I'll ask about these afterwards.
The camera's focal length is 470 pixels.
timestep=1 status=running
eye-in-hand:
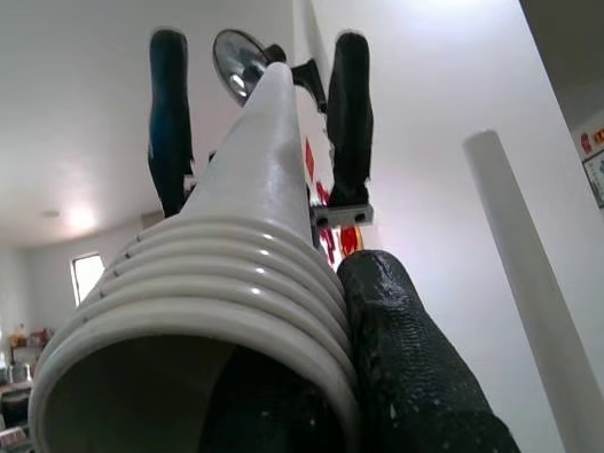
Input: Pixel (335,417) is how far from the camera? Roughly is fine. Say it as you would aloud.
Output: Sixty millimetres
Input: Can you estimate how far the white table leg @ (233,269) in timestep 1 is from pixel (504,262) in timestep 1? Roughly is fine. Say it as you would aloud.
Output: Two hundred ninety-one millimetres
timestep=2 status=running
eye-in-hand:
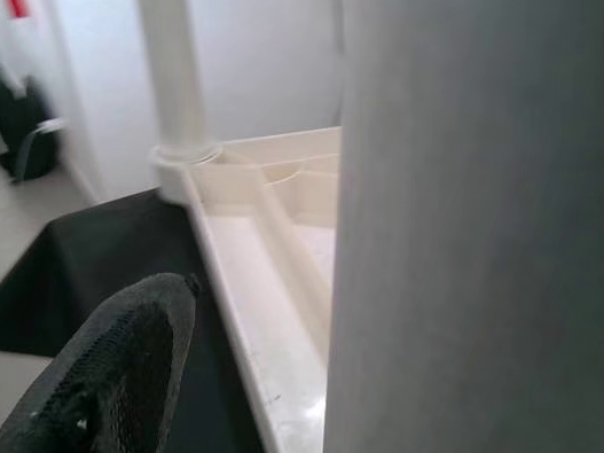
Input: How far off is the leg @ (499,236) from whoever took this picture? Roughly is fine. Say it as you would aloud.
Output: Fifty-seven millimetres
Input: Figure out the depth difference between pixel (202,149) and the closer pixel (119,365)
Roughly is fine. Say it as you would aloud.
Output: Two hundred fifty-seven millimetres
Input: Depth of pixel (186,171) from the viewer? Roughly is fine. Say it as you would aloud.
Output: Three hundred eight millimetres
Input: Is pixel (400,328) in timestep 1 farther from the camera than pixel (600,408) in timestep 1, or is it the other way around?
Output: Pixel (600,408) in timestep 1
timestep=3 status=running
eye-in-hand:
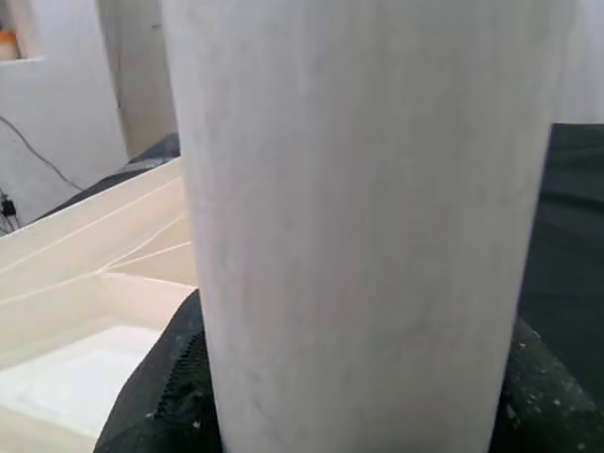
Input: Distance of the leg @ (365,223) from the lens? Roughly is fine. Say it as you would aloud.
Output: Fifty-three millimetres
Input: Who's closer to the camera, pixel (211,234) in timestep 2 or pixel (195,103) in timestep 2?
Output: Pixel (211,234) in timestep 2
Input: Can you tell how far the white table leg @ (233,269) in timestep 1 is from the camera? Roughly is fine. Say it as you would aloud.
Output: Sixty-one millimetres
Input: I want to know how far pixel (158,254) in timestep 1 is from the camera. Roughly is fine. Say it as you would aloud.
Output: Sixty-five millimetres
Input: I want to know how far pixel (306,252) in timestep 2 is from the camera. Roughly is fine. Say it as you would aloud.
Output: Two hundred fifty-four millimetres
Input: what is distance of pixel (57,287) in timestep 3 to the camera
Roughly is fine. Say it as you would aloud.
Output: Two hundred sixty-one millimetres
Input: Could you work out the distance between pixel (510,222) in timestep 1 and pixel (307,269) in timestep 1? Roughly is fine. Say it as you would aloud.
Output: Two hundred eighty-one millimetres
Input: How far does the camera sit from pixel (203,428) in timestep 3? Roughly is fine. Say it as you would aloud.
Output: Sixty millimetres
